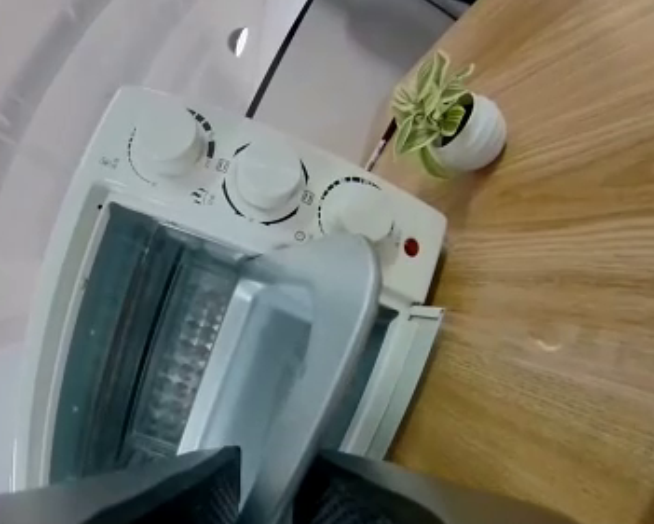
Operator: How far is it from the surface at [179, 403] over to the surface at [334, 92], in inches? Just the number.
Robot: 25.8
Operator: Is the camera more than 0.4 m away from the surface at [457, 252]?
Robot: Nope
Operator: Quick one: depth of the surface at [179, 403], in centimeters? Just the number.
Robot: 34.5
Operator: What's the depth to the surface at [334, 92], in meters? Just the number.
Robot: 0.569
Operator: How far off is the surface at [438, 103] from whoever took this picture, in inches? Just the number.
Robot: 7.4
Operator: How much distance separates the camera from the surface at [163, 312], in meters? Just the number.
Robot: 0.325
